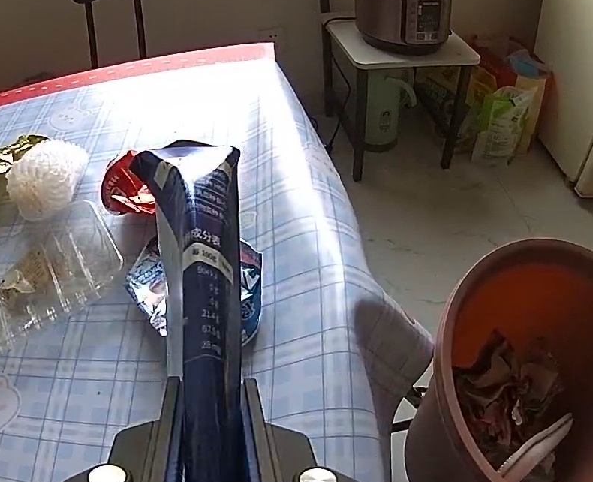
viewer distance to the point at (x=332, y=93):
161.6 centimetres
the point at (x=505, y=55) depth value:
147.5 centimetres
depth to the point at (x=422, y=293):
120.0 centimetres
extra depth of the point at (x=229, y=85) over the point at (x=97, y=172):
8.8 centimetres
true distance the point at (x=332, y=93) to the point at (x=422, y=293):
80.9 centimetres
